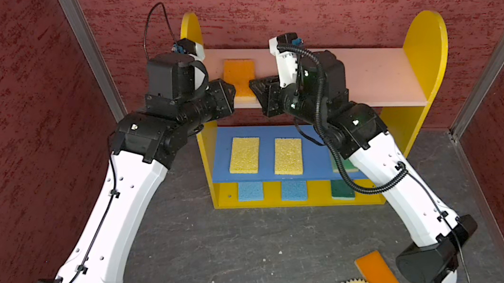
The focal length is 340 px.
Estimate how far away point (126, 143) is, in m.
0.466
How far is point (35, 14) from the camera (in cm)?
80.5
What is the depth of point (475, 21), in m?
0.960
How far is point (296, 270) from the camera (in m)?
0.907
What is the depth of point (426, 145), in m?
1.207
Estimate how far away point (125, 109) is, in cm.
121.0
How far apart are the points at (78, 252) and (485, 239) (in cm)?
100.3
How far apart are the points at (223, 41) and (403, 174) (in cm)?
71.0
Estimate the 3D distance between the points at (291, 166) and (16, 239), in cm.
64.8
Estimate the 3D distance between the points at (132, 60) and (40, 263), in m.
0.619
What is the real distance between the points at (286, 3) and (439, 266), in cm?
73.2
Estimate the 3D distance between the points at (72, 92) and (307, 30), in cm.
67.5
